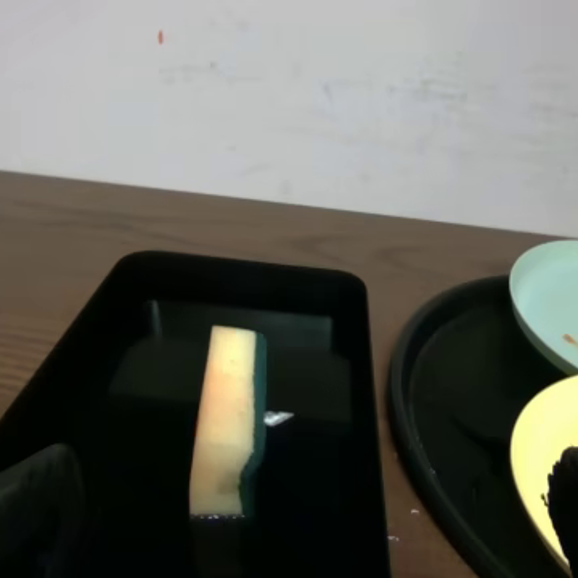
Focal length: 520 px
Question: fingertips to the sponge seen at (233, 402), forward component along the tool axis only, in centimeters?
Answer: Around 13.5 cm to go.

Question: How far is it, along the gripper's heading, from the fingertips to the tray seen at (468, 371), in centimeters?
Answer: Close to 24.5 cm.

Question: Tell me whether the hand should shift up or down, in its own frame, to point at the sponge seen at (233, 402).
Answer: Shift down.

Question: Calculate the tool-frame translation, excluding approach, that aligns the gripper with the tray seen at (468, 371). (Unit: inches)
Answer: Go 4.3 in to the right and 5.8 in down.

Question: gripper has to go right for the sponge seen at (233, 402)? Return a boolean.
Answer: False

